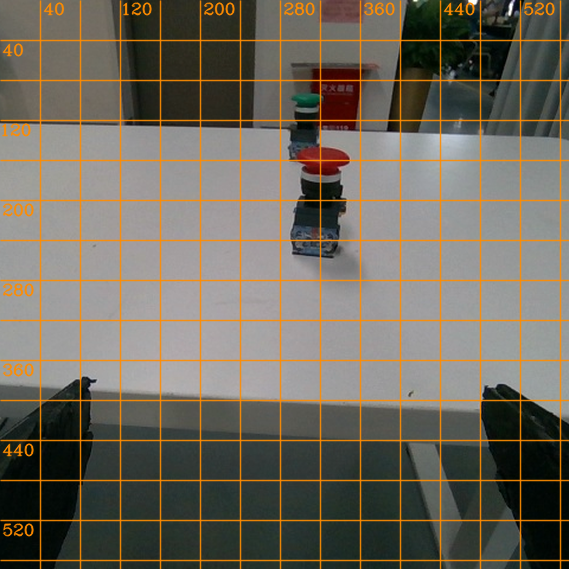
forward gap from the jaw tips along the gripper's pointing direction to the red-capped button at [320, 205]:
26.3 centimeters
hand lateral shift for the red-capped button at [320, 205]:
right: 5.1 centimeters
